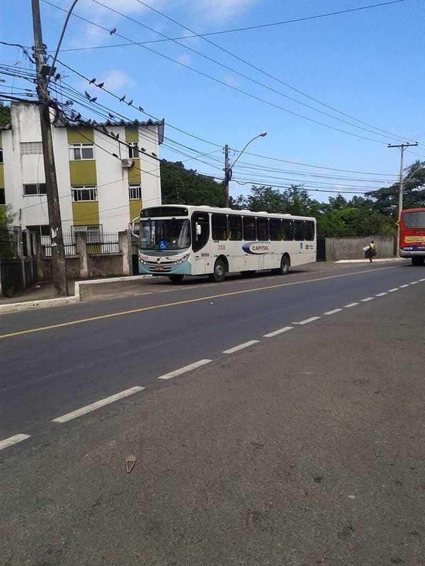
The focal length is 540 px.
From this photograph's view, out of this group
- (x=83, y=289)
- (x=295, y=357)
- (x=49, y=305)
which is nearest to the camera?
(x=295, y=357)

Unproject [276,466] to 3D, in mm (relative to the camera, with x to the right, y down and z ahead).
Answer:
(470, 1350, 3943)

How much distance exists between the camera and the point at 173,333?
946cm

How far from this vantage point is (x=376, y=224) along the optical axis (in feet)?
205

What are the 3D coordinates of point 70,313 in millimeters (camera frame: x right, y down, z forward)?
(-3423, 742, 12938)

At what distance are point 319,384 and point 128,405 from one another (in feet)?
7.11

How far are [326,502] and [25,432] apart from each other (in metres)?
2.67

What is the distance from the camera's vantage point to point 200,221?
21.5 m

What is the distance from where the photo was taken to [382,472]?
3.82 m

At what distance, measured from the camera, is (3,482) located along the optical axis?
374 cm

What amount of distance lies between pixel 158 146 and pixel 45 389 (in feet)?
113

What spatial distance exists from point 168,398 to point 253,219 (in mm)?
20022

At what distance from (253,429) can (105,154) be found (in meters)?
35.1

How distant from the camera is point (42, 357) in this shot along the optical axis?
7652 mm

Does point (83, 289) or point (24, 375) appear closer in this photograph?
point (24, 375)

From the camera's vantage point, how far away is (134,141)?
123 feet

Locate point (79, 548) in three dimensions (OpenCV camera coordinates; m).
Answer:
(-0.72, 1.45, 2.93)

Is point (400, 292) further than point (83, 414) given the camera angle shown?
Yes

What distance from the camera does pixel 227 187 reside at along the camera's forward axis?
1258 inches

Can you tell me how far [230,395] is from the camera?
568 centimetres

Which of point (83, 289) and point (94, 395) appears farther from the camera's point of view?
point (83, 289)

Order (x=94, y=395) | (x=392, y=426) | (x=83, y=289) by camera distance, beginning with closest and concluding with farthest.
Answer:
(x=392, y=426)
(x=94, y=395)
(x=83, y=289)

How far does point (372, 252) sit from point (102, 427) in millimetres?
41707
